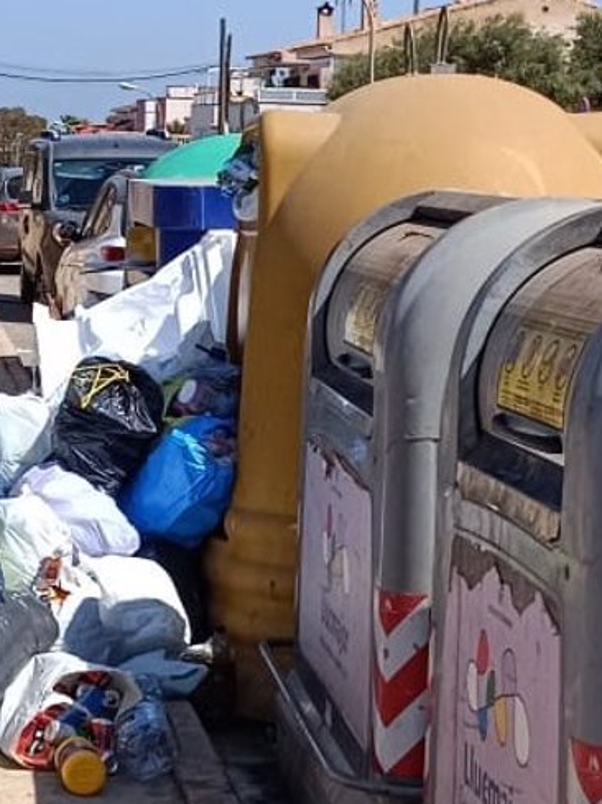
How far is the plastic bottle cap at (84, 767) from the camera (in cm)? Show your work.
Endpoints: (81, 737), (81, 797)
Real size ≈ 18.0 cm
Size in pixels = 797 - 737 = 60 px
Focal length ≈ 1940 px
Distance from the camera = focal length * real size / size in pixels = 1940 * 18.0 / 60 = 582.0 cm
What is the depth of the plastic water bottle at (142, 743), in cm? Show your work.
Endpoints: (148, 693), (148, 781)
Real size ≈ 27.4 cm
Size in pixels = 781 - 693 = 88 px
Distance from the camera = focal length * real size / size in pixels = 1940 * 27.4 / 88 = 604.0 cm
